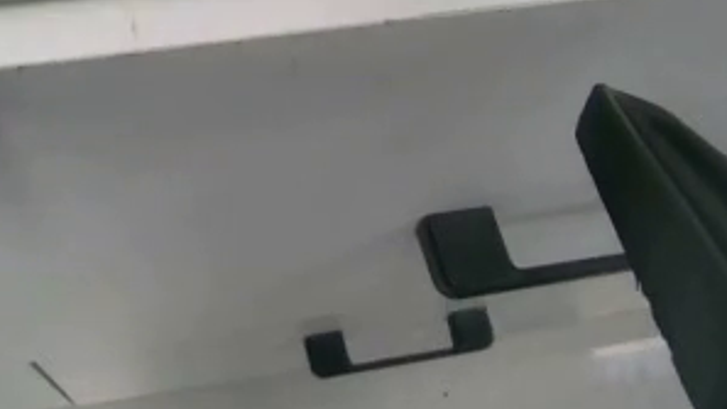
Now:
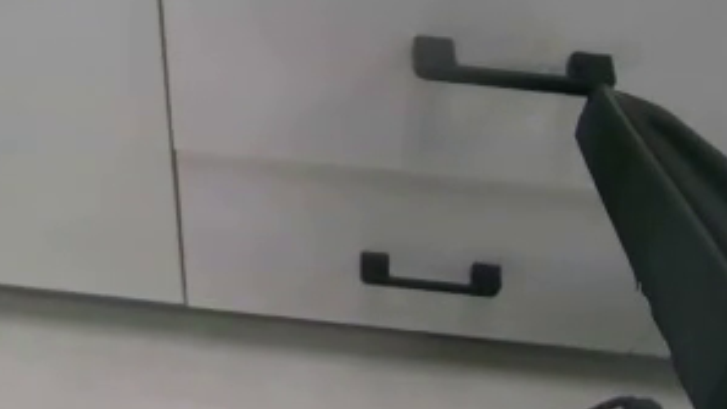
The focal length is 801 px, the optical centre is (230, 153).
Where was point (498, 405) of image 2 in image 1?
[454, 390]
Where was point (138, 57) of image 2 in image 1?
out of view
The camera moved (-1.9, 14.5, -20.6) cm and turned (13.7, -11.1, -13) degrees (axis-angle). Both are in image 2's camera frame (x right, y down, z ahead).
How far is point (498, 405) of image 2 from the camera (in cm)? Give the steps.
Same point in image 1: (454, 390)
Lens distortion: small
Without the rotation = (454, 390) rotated by (-13.7, 11.1, 13) degrees = (575, 723)
Shift in y = 723 - 405 = 318 px
Pixels from centre = 723 - 153 = 570 px
Depth = (focal length * move down - pixels from centre * move ahead) / shift = (801 * 14.5 - 570 * (-20.6)) / 318 = (11614.5 - (-11742)) / 318 = 23356.5 / 318 = 73.4 cm
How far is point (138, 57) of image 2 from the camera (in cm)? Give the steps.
Same point in image 1: out of view, so can't triangulate
Depth: about 45.7 cm
